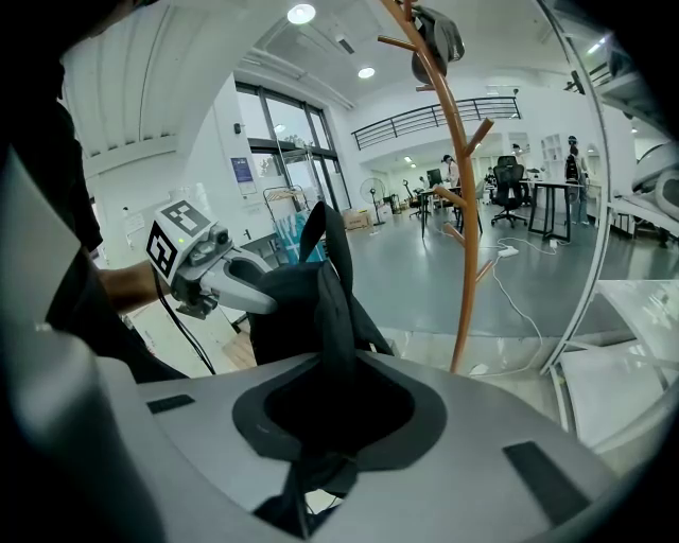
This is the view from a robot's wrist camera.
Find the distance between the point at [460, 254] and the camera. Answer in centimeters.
168.9 centimeters.
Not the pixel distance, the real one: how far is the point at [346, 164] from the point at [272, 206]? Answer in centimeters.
338.4 centimeters.
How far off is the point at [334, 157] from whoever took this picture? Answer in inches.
183.2 inches.
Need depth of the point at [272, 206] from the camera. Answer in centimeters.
277.9 centimeters.
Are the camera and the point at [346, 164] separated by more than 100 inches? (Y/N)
Y.
